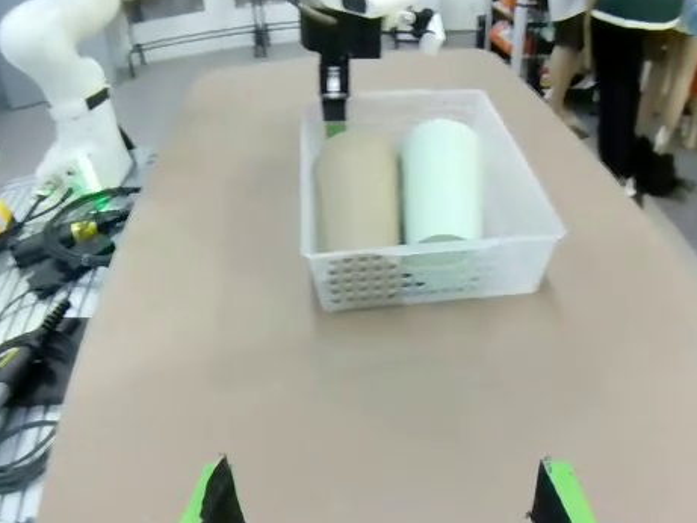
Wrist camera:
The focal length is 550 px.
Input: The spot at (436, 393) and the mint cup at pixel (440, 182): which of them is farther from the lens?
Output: That's the mint cup at pixel (440, 182).
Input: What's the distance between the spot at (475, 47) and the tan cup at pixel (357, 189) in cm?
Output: Looks like 350.6 centimeters.
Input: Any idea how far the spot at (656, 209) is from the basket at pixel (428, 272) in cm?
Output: Estimated: 204.8 centimeters.
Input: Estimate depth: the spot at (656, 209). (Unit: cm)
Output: It's about 205.7 centimeters away.
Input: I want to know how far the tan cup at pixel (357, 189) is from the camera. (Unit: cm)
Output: Roughly 47.1 centimeters.
